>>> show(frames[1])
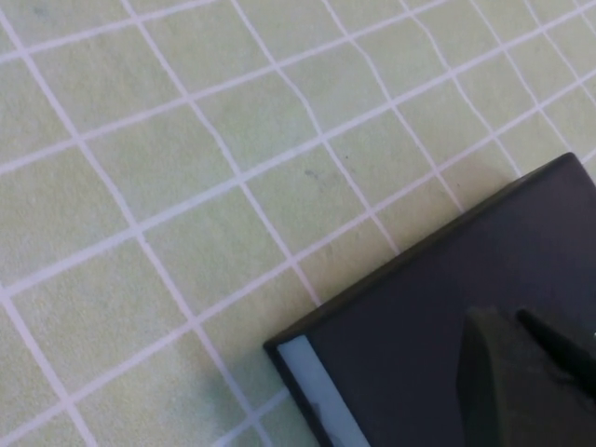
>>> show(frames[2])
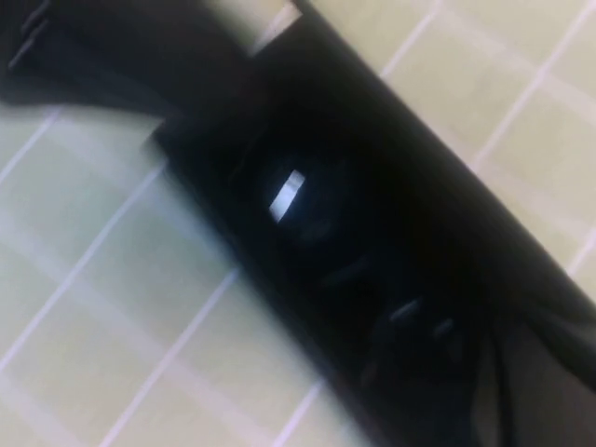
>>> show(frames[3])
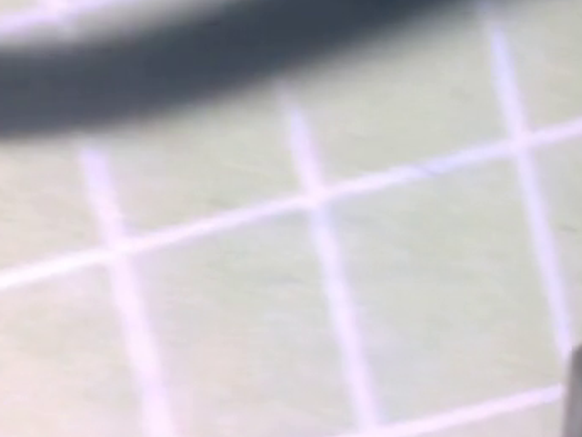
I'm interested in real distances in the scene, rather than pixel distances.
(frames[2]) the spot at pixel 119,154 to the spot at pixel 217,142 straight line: 4 cm.
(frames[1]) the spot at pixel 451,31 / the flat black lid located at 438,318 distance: 18 cm.
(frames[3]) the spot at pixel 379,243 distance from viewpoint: 20 cm.
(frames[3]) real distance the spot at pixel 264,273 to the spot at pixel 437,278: 3 cm.
